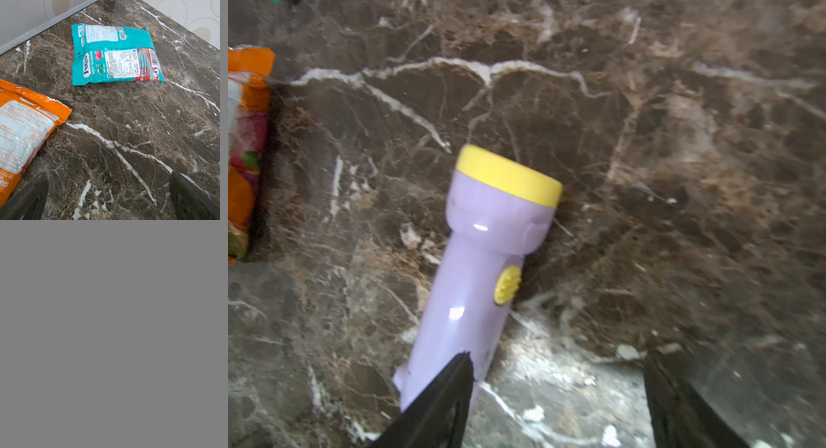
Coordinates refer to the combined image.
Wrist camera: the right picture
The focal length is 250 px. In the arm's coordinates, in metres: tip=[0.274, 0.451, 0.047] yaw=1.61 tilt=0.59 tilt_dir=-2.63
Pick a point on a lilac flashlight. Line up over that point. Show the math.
Lilac flashlight: pixel (479, 272)
Spot straight below the gripper: (578, 333)
Offset right in the picture ≈ -0.033 m
Offset up in the picture ≈ 0.032 m
Picture right, in the arm's axes = (cos(yaw), sin(yaw)) = (cos(1.61), sin(1.61)) = (-0.039, 0.999)
Picture up, in the arm's axes = (-sin(yaw), cos(yaw)) = (-0.999, -0.039)
Move = offset right × picture right + offset up × picture up = -0.033 × (-0.039, 0.999) + 0.032 × (-0.999, -0.039) = (-0.031, -0.034) m
Target = tip + move = (0.274, 0.451) + (-0.031, -0.034) = (0.243, 0.417) m
Length of the move = √((-0.031)² + (-0.034)²) = 0.046 m
Lined up before the move (within 0.02 m)? 0.046 ≥ 0.02, so no
